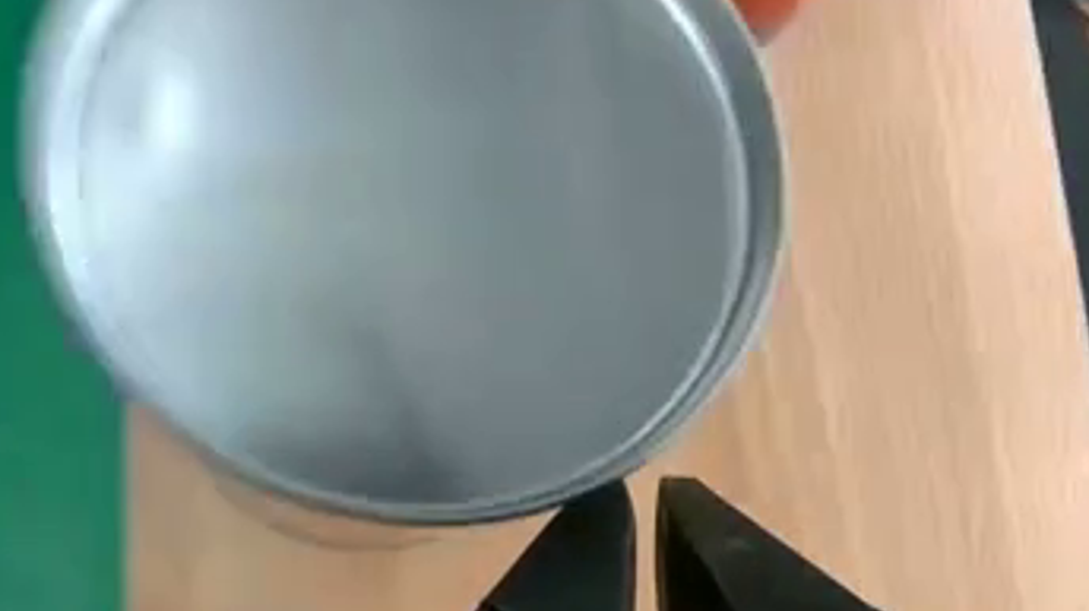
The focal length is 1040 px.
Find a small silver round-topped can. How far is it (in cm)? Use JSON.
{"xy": [403, 147], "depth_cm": 10.3}
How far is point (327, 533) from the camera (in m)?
0.184
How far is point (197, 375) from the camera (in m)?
0.094
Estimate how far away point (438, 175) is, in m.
0.104
